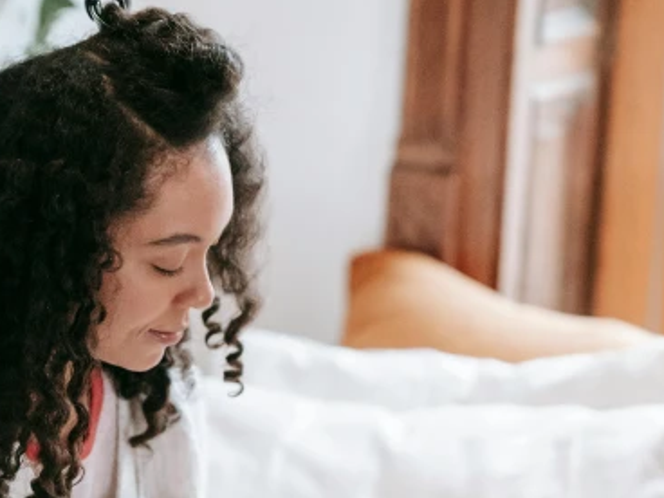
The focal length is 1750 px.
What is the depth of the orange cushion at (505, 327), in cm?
216.0
